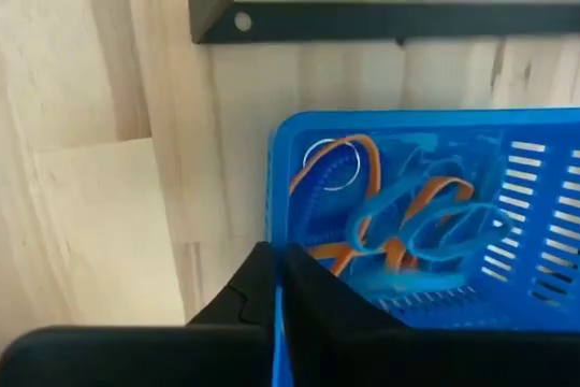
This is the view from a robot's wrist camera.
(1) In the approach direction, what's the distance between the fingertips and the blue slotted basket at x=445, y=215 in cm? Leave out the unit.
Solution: 5.9
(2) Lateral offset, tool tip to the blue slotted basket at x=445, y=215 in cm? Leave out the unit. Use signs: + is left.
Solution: -8.5
